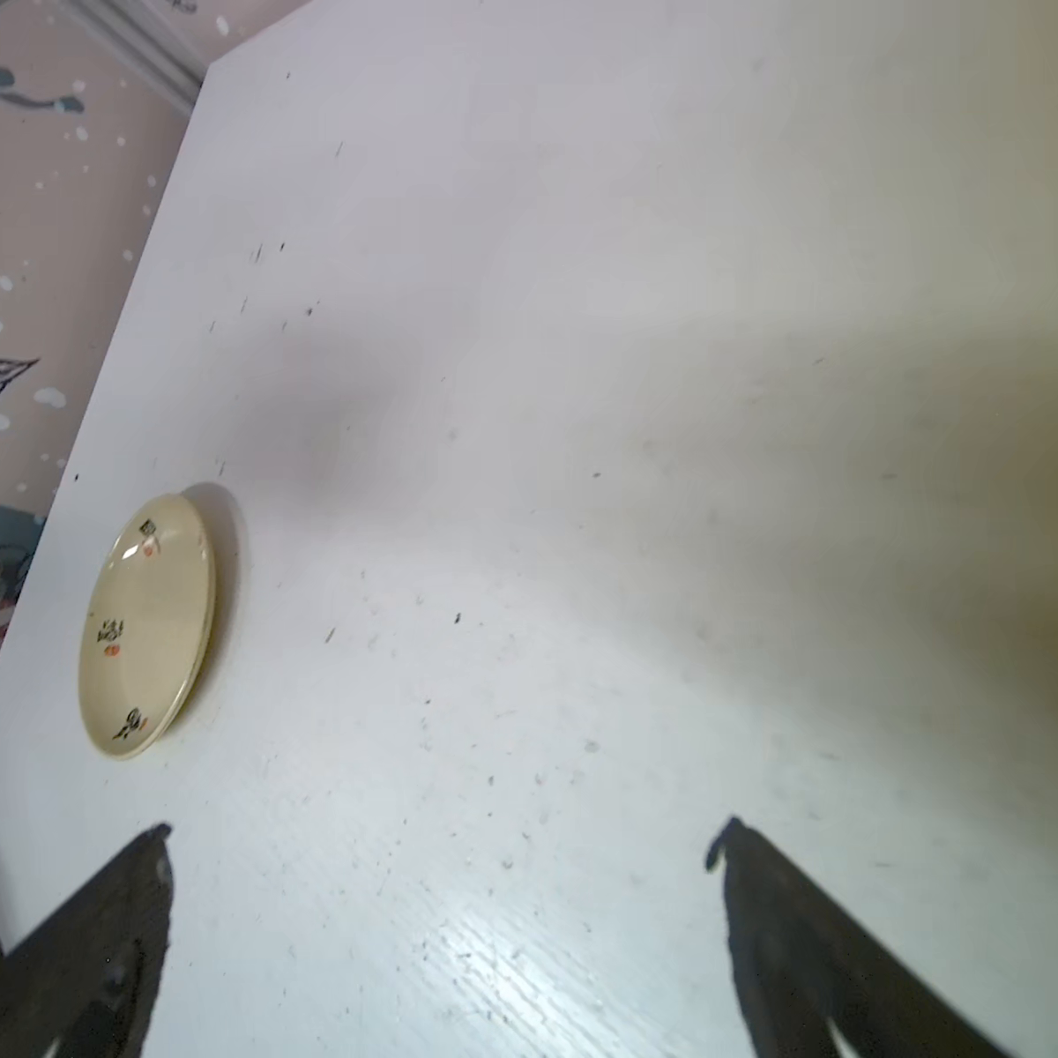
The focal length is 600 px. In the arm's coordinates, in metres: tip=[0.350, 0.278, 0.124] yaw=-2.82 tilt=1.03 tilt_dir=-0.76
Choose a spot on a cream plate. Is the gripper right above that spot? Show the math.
Cream plate: pixel (155, 589)
Where the gripper would land: (674, 821)
Gap right in the picture ≈ -0.316 m
Gap up in the picture ≈ 0.121 m
Picture right, in the arm's axes = (cos(yaw), sin(yaw)) = (cos(-2.82), sin(-2.82)) = (-0.949, -0.316)
Picture up, in the arm's axes = (-sin(yaw), cos(yaw)) = (0.316, -0.949)
Move = gap right × picture right + gap up × picture up = -0.316 × (-0.949, -0.316) + 0.121 × (0.316, -0.949) = (0.338, -0.015) m
Goal = tip + move = (0.350, 0.278) + (0.338, -0.015) = (0.688, 0.263) m
Distance to move = √(0.338² + (-0.015)²) = 0.338 m
Lined up (within 0.02 m)? 0.338 ≥ 0.02, so no
